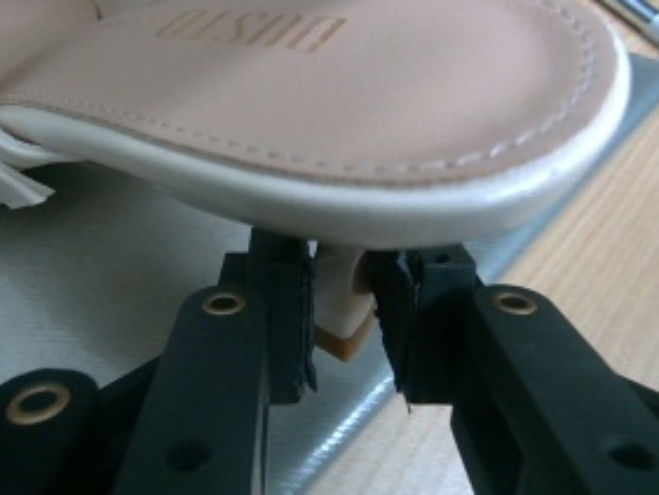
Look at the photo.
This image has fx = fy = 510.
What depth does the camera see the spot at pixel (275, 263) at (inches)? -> 3.3 inches
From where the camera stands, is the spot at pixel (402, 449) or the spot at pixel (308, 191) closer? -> the spot at pixel (308, 191)
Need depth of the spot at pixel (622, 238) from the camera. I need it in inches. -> 6.6 inches
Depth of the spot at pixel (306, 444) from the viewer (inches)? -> 5.1 inches
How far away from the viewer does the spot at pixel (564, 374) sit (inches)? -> 2.5 inches
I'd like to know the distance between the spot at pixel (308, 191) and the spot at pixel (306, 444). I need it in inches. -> 3.2 inches
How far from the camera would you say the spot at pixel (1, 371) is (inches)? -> 5.2 inches
